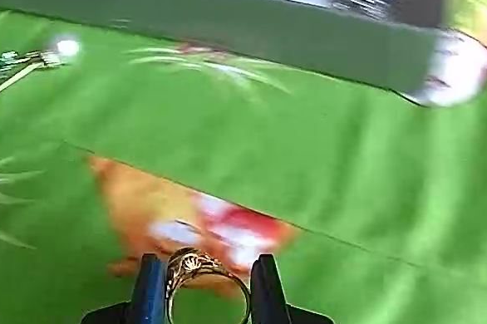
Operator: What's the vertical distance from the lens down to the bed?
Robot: The camera is at 129 millimeters.
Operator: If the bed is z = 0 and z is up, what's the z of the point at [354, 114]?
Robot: It's 0 millimeters up.
